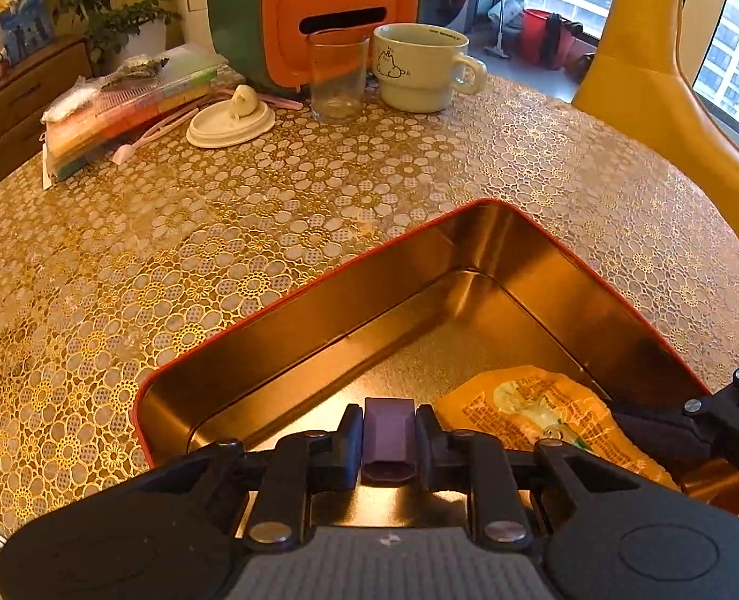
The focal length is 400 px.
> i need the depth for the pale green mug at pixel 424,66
0.302 meters
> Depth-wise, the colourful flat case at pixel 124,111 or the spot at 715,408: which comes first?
the spot at 715,408
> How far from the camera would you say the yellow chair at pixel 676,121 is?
0.554 meters
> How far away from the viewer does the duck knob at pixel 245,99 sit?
0.324 meters
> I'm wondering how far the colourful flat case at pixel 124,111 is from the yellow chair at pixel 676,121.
0.885 meters
